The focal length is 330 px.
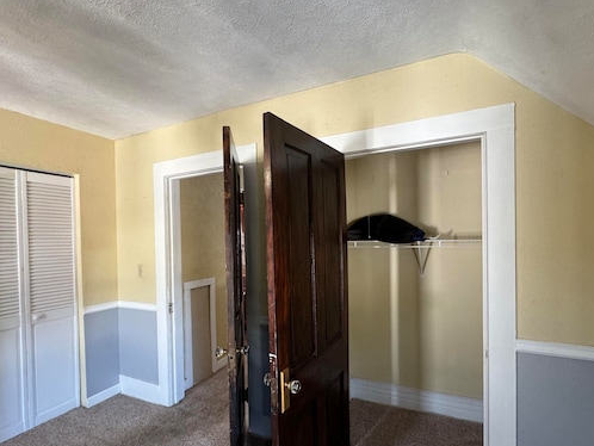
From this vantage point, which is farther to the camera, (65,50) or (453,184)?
(453,184)

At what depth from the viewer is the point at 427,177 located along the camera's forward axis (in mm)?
2775

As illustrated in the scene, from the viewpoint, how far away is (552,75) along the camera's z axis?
143 centimetres

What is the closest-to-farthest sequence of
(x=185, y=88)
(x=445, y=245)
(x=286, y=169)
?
(x=286, y=169), (x=185, y=88), (x=445, y=245)

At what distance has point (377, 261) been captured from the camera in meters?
2.92

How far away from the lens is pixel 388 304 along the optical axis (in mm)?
2863

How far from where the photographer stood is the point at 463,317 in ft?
8.49

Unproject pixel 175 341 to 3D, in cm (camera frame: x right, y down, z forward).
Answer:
(-107, 105, 280)

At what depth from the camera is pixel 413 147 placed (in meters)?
1.91

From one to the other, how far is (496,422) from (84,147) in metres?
3.61

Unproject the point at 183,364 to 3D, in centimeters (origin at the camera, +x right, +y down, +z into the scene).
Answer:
(-104, 129, 288)

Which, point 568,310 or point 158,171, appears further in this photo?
point 158,171

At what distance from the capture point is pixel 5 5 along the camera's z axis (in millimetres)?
1363

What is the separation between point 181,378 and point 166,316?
23.9 inches

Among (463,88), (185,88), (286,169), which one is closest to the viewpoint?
(286,169)

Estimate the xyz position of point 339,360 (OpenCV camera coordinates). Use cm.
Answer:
(25, 83, 190)

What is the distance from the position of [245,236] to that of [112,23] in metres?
1.33

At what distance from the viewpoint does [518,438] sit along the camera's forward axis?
1589 mm

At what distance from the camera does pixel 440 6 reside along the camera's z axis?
1.40 metres

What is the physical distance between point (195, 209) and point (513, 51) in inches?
108

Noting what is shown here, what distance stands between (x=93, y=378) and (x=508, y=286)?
330cm

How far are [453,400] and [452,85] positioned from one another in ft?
7.67
